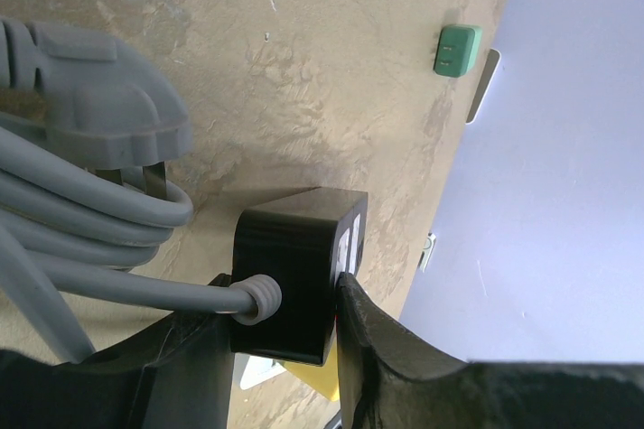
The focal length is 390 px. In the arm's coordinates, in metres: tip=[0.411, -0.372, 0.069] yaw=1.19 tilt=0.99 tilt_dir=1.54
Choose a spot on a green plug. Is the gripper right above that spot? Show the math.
Green plug: pixel (460, 36)
Going straight down, the gripper lands at: (188, 233)
Error right in the picture ≈ 0.294 m
Error up in the picture ≈ 0.060 m
Picture right, in the arm's axes = (cos(yaw), sin(yaw)) = (cos(1.19), sin(1.19)) = (0.372, 0.928)
Picture up, in the arm's axes = (-sin(yaw), cos(yaw)) = (-0.928, 0.372)
Move = error right × picture right + error up × picture up = 0.294 × (0.372, 0.928) + 0.060 × (-0.928, 0.372) = (0.054, 0.295) m
Goal = tip + move = (0.411, -0.372) + (0.054, 0.295) = (0.465, -0.077) m
Distance to move = √(0.054² + 0.295²) = 0.300 m
Lined up (within 0.02 m)? 0.300 ≥ 0.02, so no
